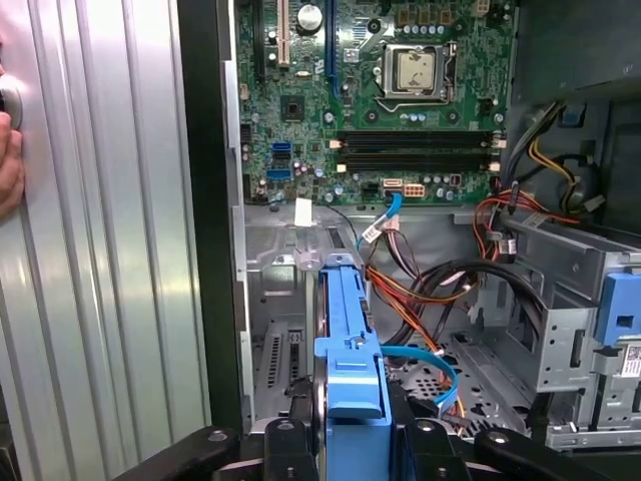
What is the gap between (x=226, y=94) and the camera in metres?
0.207

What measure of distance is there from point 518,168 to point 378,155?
0.144 metres

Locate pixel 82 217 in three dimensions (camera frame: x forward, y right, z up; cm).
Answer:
(38.4, -23.3, 2.7)

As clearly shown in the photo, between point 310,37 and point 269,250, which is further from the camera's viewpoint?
point 310,37

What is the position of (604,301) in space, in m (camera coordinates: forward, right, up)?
(0.250, 0.182, -0.036)

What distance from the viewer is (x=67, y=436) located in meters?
0.440

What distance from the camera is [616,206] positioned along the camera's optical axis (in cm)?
37.1

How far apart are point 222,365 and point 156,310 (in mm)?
207

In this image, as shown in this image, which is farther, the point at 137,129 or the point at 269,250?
the point at 137,129

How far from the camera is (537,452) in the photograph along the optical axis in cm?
9.9

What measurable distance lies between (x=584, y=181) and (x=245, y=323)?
1.179ft

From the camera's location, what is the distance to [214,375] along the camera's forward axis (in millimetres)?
240

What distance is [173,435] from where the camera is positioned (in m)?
0.449

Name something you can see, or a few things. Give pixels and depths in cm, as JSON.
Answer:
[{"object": "blue rail", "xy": [349, 347], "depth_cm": 14.8}]

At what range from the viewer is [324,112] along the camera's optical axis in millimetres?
356

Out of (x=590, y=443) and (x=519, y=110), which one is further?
(x=519, y=110)

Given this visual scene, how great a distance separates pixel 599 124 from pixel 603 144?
0.067 ft

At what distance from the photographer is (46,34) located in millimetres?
345
